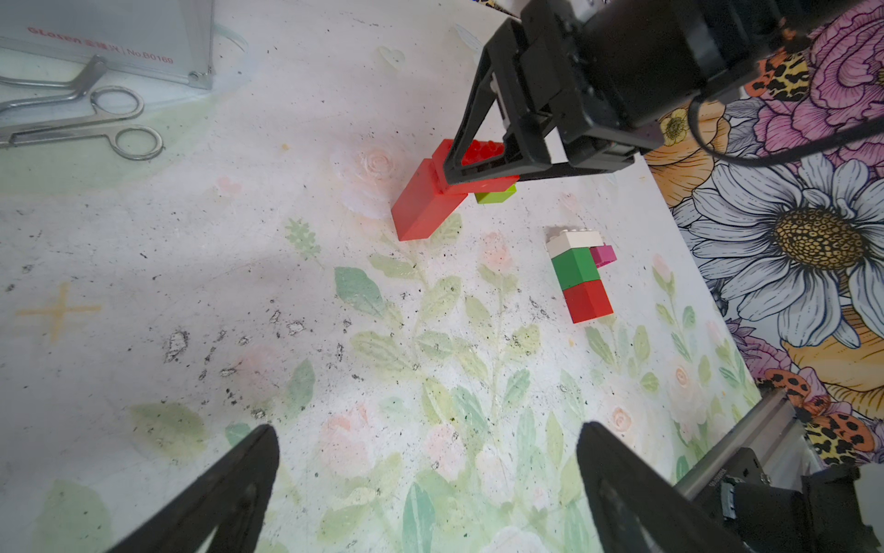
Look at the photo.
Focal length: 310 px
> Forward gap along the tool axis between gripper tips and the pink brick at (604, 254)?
0.287m
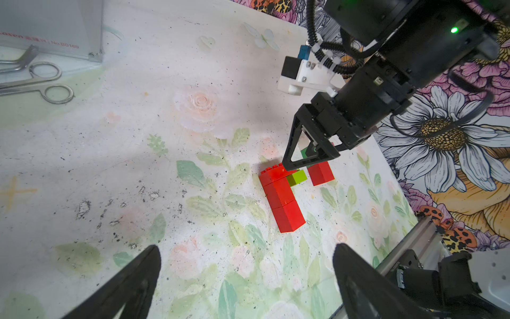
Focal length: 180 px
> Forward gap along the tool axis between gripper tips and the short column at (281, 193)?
0.171m
